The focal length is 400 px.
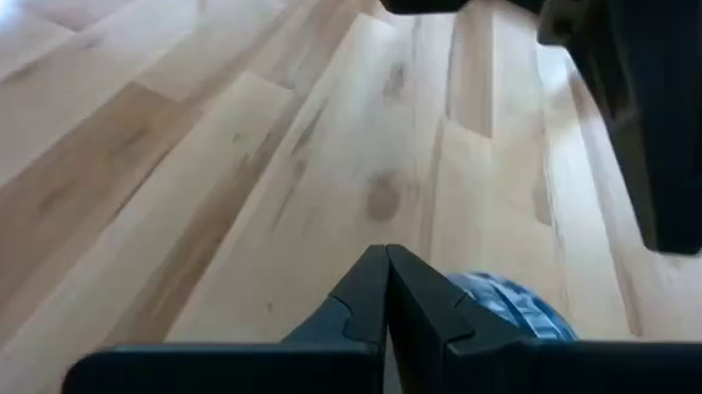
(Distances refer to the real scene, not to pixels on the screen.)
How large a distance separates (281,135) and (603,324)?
20.9 centimetres

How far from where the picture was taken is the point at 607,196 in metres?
0.297

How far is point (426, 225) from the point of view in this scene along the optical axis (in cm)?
22.1

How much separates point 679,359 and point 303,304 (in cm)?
14.8

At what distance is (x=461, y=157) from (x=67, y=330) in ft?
0.756

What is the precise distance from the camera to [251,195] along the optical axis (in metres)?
0.197

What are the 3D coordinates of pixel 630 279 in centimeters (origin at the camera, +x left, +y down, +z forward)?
(-17.6, 5.2, 24.7)

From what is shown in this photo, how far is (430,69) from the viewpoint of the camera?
0.332 m

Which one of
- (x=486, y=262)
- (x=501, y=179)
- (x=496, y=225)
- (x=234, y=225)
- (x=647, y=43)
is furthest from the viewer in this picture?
(x=501, y=179)

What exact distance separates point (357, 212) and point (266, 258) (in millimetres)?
56

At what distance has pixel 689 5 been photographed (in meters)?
0.090

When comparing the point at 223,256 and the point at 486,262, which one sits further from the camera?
the point at 486,262

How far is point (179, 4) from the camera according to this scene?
0.899ft

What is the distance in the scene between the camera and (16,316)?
0.444ft

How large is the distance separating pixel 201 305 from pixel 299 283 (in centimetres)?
4.1

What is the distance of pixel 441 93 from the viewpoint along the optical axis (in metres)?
0.312

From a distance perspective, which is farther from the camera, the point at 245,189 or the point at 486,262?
the point at 486,262

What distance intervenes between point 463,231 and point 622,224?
5.57 inches

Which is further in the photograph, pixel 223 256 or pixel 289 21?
pixel 289 21

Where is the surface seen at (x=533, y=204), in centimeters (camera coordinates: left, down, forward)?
(-12.2, 0.5, 26.3)

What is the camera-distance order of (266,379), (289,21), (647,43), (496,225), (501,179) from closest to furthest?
1. (266,379)
2. (647,43)
3. (496,225)
4. (501,179)
5. (289,21)

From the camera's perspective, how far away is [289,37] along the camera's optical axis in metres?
0.293

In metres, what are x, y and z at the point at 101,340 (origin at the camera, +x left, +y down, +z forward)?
(0.088, 0.051, 0.139)
